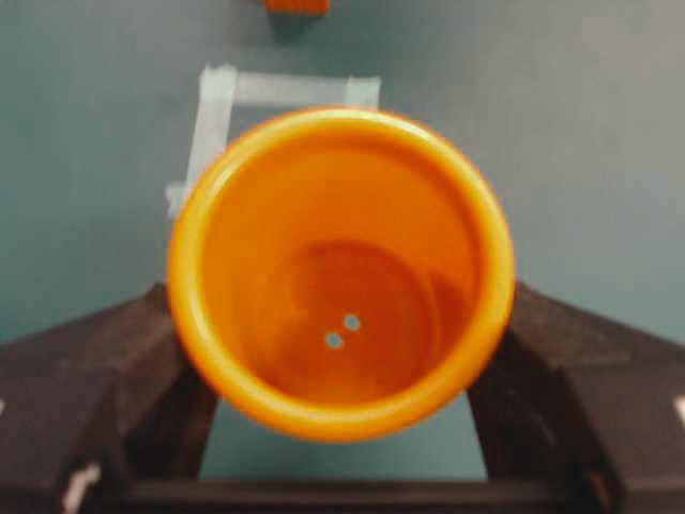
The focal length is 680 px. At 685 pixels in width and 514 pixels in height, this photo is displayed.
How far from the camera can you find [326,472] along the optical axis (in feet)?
0.61

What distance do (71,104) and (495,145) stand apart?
0.14 meters

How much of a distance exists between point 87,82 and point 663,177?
186 mm

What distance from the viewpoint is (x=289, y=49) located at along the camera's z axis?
0.738 feet

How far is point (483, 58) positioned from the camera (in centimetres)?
22.8

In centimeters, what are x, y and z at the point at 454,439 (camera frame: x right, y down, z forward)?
(3.4, 5.2, 18.8)

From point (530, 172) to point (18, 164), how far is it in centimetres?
15.8

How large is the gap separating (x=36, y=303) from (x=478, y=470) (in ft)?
0.43

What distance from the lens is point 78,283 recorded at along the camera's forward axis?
0.624ft

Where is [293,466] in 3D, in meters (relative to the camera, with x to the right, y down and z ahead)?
(-0.010, 0.058, 0.186)

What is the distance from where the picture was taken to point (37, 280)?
0.631ft

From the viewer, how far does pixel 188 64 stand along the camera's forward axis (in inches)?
8.73

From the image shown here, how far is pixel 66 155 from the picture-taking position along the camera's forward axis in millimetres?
209

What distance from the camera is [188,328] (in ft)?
0.34

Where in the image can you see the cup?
[341, 272]
